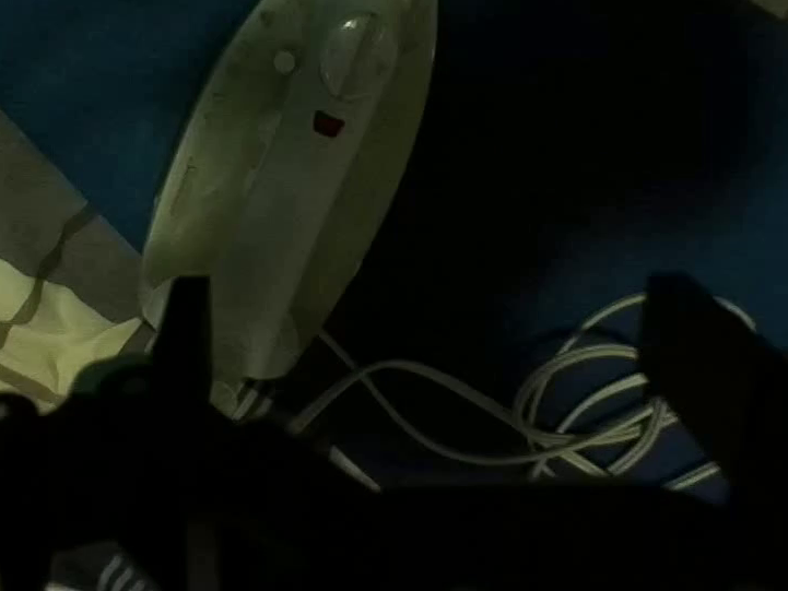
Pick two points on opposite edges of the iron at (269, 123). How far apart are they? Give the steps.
Physical size ~ 11.6 cm
Edges: (201, 89), (397, 187)
Size in pixels = sqrt((397 - 201)**2 + (187 - 89)**2) = 219 px
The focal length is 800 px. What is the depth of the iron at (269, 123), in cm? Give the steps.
Depth = focal length * physical size / size in pixels = 800 * 11.6 / 219 = 42.4 cm
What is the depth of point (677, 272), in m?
0.447
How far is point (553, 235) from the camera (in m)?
0.445
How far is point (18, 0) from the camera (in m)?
0.414
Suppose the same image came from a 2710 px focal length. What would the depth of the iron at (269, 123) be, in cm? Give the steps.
Depth = focal length * physical size / size in pixels = 2710 * 11.6 / 219 = 143.5 cm
